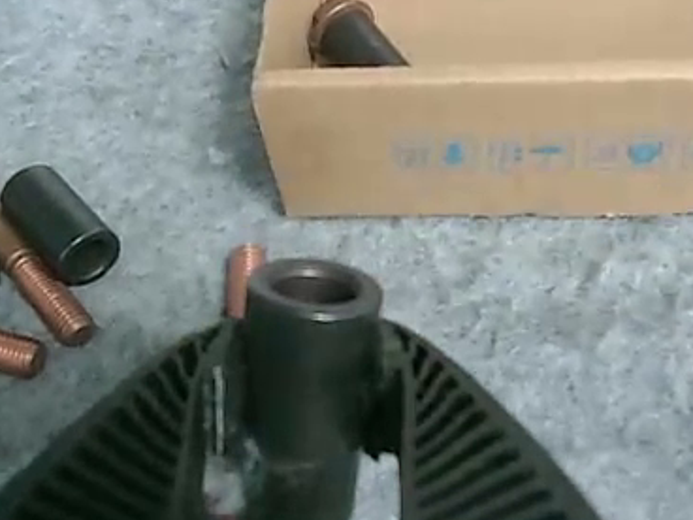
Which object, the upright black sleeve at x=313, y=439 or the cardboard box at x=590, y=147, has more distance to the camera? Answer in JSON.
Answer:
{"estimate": "cardboard box"}
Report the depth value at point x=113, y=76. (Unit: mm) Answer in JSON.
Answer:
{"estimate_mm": 272}
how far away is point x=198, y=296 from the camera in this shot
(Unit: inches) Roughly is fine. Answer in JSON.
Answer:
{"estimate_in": 9}
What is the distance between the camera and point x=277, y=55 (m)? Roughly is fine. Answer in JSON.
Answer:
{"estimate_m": 0.21}
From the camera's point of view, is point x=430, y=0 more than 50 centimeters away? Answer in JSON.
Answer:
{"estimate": false}
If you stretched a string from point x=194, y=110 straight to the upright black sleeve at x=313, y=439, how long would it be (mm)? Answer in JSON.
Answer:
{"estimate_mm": 168}
